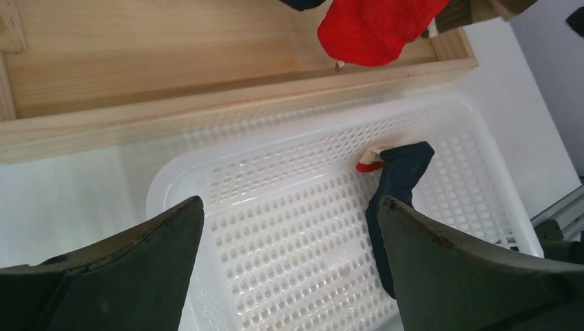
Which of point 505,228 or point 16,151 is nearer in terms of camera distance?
point 16,151

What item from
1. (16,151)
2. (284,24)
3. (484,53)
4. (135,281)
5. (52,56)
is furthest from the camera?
(484,53)

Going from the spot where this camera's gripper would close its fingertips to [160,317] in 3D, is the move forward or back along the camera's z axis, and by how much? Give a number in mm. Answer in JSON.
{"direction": "back", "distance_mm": 49}

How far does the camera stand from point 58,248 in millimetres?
241

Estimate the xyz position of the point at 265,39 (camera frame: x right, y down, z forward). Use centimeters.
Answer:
(-3.4, -15.5, 35.9)

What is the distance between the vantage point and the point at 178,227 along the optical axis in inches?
4.53

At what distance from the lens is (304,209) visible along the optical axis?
330mm

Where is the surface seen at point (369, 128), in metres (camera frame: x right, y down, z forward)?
(0.074, -0.037, 0.288)

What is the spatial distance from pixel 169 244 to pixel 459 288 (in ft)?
0.31

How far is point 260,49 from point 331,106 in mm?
110

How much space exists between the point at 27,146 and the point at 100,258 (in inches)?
8.53

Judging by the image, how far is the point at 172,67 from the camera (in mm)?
308

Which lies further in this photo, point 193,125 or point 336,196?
point 336,196

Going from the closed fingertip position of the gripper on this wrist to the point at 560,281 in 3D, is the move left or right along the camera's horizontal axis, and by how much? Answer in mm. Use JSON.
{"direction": "right", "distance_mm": 45}

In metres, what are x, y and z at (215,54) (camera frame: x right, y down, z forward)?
(-0.088, -0.126, 0.330)

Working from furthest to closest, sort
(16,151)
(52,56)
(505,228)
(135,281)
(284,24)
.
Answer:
(284,24) > (505,228) > (52,56) > (16,151) > (135,281)

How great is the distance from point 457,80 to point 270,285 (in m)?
0.45

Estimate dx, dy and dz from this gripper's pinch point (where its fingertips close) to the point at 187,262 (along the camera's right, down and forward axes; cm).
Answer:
(-4.3, 2.3, -2.4)

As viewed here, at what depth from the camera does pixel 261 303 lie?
0.29 metres

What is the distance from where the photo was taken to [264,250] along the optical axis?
0.30 m

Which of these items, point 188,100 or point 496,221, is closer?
point 188,100

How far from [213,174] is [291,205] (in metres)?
0.12

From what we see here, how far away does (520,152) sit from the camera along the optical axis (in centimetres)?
51.9

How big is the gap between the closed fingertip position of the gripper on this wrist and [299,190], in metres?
0.18

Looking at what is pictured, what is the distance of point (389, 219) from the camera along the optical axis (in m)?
0.13

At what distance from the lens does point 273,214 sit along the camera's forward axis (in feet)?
1.03

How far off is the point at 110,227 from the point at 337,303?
0.24 metres
